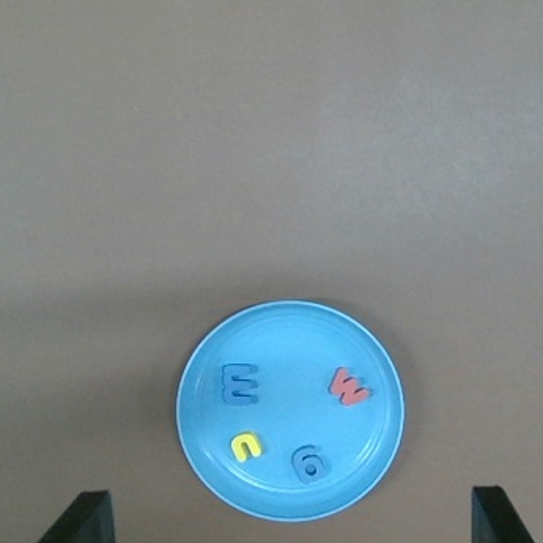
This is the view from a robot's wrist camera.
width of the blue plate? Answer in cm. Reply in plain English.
Best guess: 19.7cm.
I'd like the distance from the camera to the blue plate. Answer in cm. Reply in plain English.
Close to 54.7cm.
